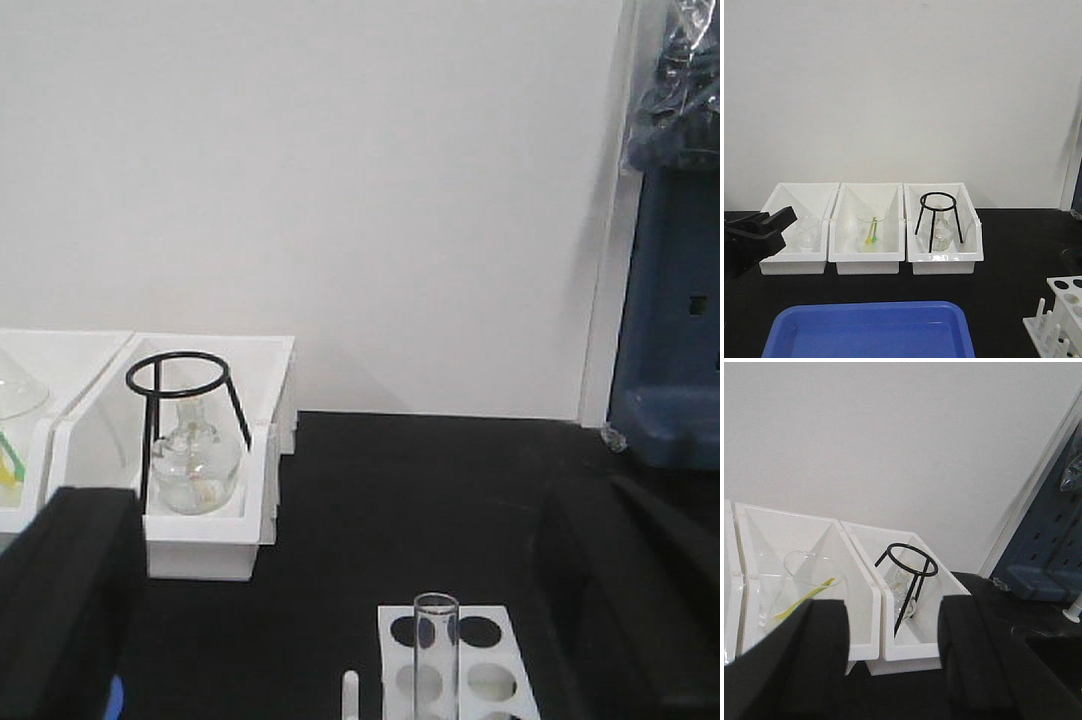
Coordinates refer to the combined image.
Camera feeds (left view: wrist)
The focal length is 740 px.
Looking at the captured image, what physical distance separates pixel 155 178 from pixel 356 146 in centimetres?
19.8

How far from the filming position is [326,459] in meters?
0.720

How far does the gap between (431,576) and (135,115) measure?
1.608ft

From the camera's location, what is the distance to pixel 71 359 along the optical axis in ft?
2.374

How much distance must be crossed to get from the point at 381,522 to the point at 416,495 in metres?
0.049

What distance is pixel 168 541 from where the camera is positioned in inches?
20.63

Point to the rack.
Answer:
(462, 673)

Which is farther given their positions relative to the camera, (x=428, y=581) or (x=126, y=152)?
(x=126, y=152)

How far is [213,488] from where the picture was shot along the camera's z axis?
0.622m

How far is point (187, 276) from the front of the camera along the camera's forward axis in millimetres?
754

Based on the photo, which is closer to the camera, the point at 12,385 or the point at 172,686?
the point at 172,686

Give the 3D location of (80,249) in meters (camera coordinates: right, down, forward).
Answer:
(-0.284, -0.112, 0.747)

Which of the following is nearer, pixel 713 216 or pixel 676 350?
pixel 713 216

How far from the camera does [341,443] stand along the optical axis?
74.9 centimetres

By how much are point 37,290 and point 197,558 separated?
0.376 metres

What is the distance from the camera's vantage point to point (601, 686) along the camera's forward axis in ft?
0.285

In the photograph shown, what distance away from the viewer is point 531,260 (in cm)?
73.0

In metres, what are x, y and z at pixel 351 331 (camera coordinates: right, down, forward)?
(-0.009, -0.030, 0.771)
